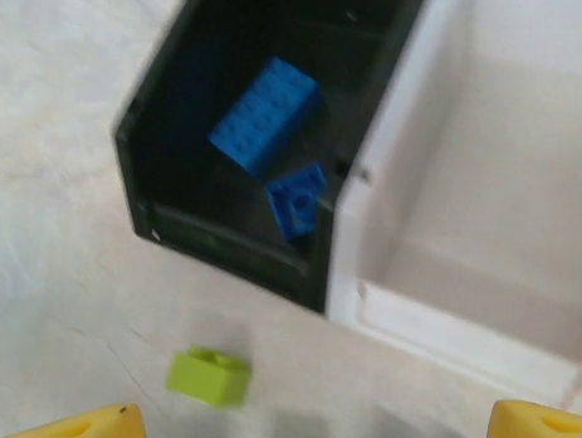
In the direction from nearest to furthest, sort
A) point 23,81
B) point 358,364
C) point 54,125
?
1. point 358,364
2. point 54,125
3. point 23,81

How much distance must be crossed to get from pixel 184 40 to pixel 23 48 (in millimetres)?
225

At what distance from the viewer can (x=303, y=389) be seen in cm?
25.4

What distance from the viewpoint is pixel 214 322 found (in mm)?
281

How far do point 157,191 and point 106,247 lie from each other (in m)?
0.079

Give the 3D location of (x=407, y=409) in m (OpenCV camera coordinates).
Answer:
(0.057, 0.093, 0.235)

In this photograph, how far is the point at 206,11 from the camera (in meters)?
0.258

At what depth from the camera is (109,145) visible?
0.345 m

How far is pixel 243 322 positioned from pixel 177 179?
0.287 ft

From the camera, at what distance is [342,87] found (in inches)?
11.79

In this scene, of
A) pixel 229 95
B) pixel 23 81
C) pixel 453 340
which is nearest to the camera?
pixel 453 340

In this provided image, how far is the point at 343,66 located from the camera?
0.303m

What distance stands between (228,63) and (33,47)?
213 millimetres

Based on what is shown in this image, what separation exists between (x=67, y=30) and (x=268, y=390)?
1.041 ft

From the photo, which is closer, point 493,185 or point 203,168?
point 493,185

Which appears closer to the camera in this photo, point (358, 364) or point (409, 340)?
point (409, 340)

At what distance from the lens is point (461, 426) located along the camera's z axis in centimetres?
22.6

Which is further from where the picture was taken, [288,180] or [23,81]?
[23,81]

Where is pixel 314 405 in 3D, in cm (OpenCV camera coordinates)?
(1.2, 9.6, 24.9)

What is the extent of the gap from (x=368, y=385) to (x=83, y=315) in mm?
182

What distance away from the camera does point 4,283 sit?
0.336m

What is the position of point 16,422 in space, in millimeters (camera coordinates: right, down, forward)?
(-168, 125, 300)

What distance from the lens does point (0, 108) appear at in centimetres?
39.0
